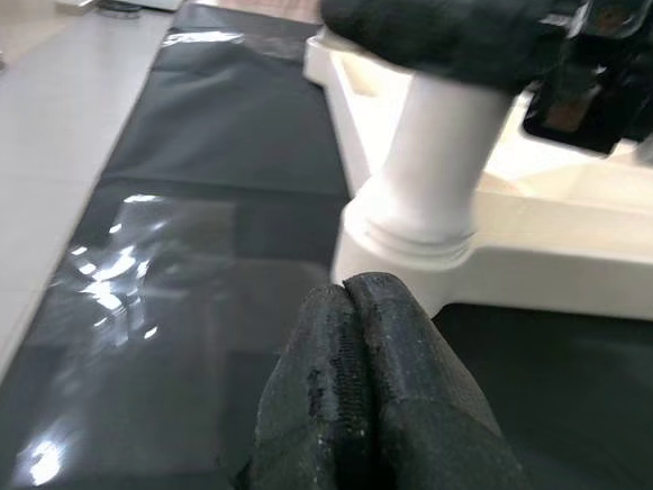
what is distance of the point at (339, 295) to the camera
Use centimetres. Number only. 8
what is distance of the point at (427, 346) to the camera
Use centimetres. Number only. 7
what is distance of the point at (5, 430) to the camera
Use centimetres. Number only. 15
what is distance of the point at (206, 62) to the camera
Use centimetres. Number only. 46
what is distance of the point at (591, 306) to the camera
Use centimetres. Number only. 23
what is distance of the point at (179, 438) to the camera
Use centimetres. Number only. 16
